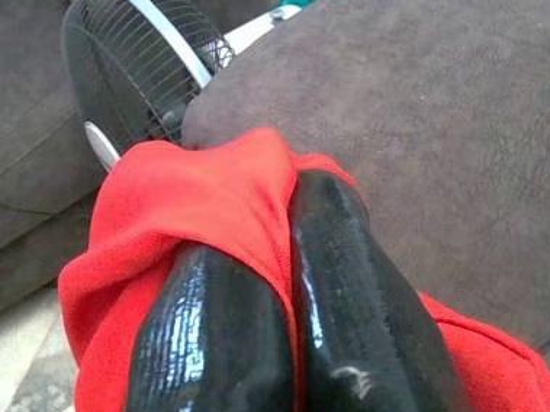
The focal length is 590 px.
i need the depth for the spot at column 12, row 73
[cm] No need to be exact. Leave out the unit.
76
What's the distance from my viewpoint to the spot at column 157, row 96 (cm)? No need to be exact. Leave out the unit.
53
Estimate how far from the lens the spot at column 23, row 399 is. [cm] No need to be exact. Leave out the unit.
92
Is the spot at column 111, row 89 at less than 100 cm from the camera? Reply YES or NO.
YES
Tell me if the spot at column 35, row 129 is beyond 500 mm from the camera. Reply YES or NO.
YES
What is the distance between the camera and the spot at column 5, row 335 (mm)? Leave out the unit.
1020
